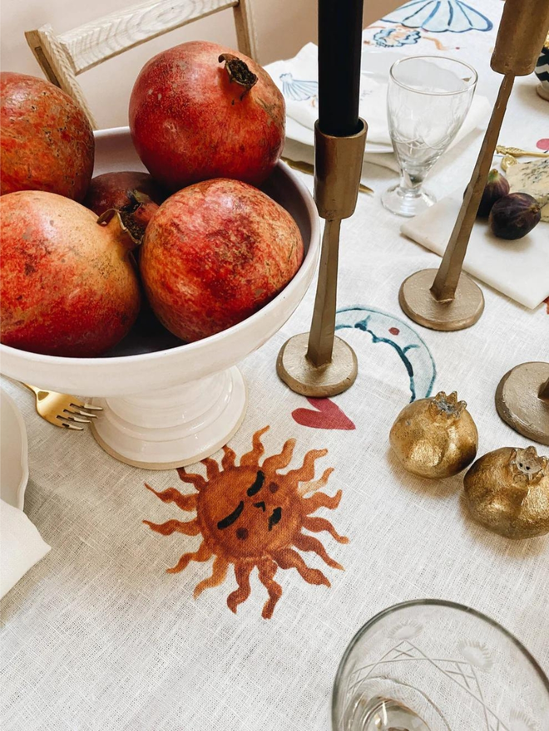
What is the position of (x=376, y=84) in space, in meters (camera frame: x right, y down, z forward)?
(0.13, -0.35, 0.71)

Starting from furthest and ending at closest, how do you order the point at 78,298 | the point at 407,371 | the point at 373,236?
the point at 373,236
the point at 407,371
the point at 78,298

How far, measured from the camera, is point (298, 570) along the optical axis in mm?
346

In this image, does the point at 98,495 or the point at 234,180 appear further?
the point at 98,495

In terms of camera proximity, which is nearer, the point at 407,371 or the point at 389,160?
the point at 407,371

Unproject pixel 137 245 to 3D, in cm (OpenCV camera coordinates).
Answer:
(-8, -7, 31)

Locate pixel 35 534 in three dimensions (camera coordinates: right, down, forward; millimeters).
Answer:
(-141, 100, 335)

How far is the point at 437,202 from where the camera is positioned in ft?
1.89

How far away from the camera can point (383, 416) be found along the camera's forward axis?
42cm

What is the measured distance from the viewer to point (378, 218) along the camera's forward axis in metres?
0.58

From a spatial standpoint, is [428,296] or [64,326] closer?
[64,326]

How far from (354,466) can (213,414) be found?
0.35ft

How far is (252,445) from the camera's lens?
41 centimetres

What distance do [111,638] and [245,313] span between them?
7.8 inches

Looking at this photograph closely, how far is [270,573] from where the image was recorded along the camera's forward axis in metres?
0.35

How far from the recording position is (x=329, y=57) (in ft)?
0.87

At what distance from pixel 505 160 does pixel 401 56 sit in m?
0.25

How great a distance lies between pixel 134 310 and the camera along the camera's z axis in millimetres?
323

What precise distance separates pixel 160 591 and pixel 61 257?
0.66 ft

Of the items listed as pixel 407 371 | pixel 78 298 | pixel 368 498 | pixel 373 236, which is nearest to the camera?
pixel 78 298

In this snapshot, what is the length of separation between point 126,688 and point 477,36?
2.95 feet

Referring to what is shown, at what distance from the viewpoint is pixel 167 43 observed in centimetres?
132

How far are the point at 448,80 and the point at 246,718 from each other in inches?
22.9
